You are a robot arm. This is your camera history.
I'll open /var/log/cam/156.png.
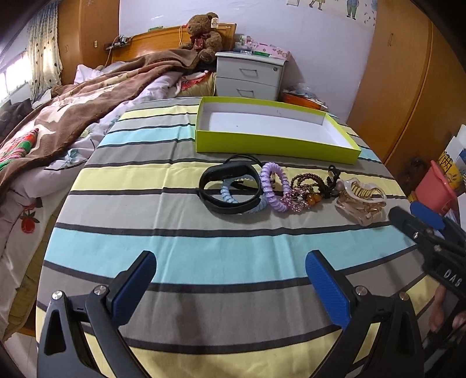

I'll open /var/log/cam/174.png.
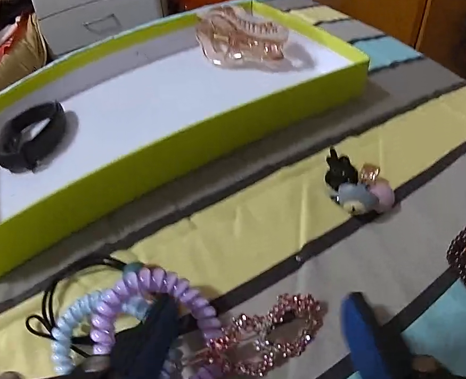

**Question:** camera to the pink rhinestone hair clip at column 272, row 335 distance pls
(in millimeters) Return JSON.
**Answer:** {"answer_mm": 123}

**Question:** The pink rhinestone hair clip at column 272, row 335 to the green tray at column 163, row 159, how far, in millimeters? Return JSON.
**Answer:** {"answer_mm": 98}

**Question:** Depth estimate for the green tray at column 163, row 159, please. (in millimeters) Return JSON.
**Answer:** {"answer_mm": 162}

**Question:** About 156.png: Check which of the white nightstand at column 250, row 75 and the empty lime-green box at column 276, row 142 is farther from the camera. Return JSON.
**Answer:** {"answer": "white nightstand"}

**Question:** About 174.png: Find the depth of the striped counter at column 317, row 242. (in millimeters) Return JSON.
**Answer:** {"answer_mm": 150}

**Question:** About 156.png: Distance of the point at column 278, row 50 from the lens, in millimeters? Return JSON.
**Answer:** {"answer_mm": 894}

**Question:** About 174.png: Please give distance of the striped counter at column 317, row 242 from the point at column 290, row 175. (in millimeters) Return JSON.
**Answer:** {"answer_mm": 44}

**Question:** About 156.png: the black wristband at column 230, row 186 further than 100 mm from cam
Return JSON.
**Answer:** {"answer": true}

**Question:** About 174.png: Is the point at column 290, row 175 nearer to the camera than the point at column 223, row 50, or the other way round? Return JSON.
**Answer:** {"answer": "point at column 290, row 175"}

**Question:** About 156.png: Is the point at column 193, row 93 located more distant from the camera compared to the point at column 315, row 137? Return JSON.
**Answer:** {"answer": true}

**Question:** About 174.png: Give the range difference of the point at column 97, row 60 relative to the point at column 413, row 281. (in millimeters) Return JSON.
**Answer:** {"answer_mm": 114}

